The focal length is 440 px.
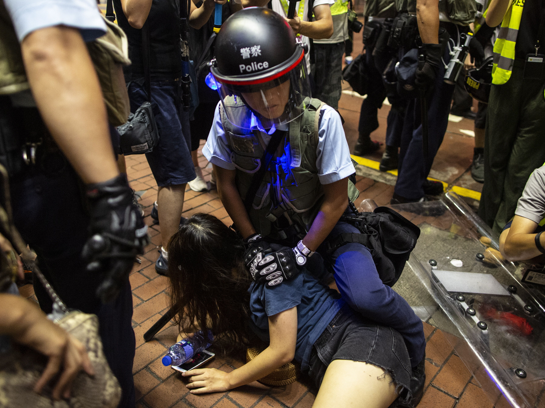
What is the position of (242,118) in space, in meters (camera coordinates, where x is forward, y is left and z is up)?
(1.97, 0.14, 0.39)

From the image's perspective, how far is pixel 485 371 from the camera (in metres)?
2.26

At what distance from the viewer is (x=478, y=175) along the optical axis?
439 centimetres

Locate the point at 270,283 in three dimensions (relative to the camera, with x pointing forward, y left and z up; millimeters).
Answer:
(1998, 10, -363)

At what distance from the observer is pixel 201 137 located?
3.76 meters

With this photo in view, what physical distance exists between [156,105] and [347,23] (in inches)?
113

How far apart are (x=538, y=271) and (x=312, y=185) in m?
1.62

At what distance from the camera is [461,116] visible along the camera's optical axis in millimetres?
5870

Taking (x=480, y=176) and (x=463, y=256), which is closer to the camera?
(x=463, y=256)

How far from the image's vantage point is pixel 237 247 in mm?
2198

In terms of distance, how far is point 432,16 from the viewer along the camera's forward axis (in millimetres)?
3164

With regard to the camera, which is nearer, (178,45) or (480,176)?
(178,45)

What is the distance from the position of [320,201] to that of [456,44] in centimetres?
230

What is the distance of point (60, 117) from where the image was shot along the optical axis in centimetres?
99

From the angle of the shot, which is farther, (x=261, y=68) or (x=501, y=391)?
(x=501, y=391)

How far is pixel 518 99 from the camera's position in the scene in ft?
10.3

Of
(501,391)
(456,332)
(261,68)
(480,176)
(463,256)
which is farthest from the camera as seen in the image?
(480,176)

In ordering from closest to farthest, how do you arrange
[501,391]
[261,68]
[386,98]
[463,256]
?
[261,68] → [501,391] → [463,256] → [386,98]

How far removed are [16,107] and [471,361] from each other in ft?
7.88

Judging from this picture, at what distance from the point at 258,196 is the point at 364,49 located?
10.2 ft

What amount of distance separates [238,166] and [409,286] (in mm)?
1560

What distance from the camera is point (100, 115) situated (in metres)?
1.06

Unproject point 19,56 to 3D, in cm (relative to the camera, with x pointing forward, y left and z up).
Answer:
(108, 63, 37)
